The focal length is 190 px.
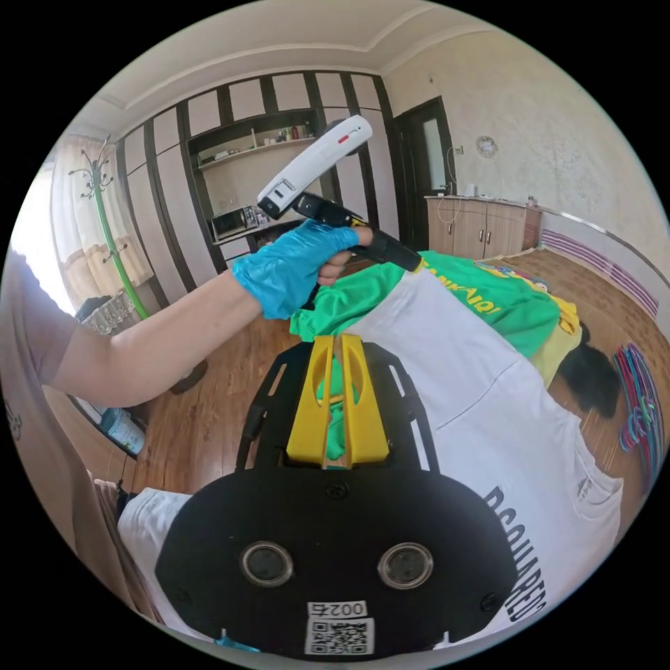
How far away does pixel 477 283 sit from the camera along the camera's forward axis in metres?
0.655

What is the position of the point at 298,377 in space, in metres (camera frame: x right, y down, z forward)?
(-0.018, 0.018, 0.088)

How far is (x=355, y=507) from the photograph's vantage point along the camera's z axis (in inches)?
1.58

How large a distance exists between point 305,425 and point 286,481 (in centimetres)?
2.4

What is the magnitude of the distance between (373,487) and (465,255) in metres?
2.969

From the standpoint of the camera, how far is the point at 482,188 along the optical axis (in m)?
1.771

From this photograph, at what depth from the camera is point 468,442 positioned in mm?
267

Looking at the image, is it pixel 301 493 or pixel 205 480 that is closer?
pixel 301 493

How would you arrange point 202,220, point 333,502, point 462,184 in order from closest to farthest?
point 333,502
point 462,184
point 202,220

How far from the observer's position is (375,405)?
76 millimetres

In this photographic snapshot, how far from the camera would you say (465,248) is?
6.963 ft

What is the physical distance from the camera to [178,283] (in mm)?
2965

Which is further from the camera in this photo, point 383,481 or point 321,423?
point 321,423

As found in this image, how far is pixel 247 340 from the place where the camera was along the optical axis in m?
2.281

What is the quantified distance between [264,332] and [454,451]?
238.5cm

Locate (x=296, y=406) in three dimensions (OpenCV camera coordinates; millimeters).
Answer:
(-16, 27, 75)

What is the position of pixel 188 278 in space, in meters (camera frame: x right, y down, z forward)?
(-2.842, -1.165, 3.006)

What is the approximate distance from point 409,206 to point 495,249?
2.402 m

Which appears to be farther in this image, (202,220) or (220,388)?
(202,220)

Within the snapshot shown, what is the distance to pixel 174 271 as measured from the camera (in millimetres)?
2809

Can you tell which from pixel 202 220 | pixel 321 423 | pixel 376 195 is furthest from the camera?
pixel 376 195

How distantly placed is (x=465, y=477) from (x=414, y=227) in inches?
173.98

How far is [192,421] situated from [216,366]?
72.5 cm
